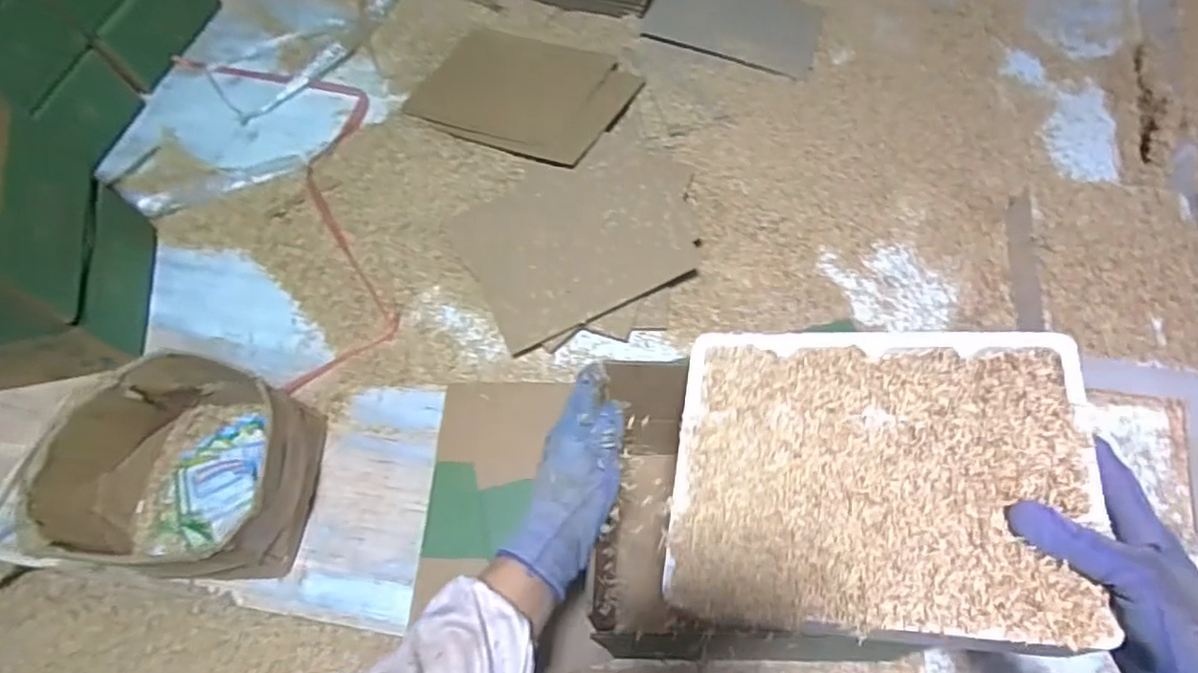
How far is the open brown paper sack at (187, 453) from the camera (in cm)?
60.5
